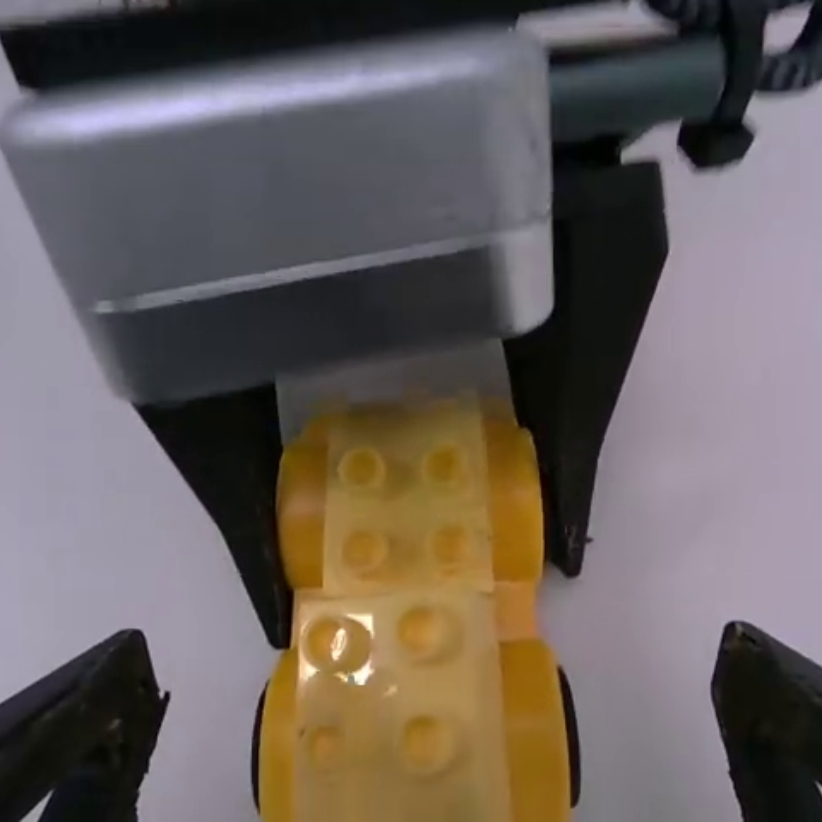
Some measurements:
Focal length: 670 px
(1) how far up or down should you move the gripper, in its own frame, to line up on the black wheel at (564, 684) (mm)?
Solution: Down 29 mm
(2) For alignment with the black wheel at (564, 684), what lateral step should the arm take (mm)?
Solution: Right 25 mm
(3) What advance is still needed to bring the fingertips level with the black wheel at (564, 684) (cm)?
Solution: 2.3 cm
